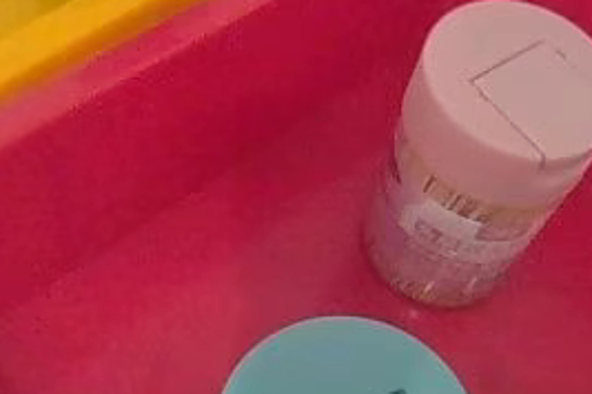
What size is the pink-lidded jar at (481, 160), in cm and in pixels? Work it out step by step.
True span ≈ 8.7 cm
Opposite edges: (412, 298), (555, 13)
Span in pixels = √((555 - 412)² + (298 - 13)²) = 319 px
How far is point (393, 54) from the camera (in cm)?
29.2
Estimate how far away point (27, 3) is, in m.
0.292
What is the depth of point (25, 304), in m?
0.239
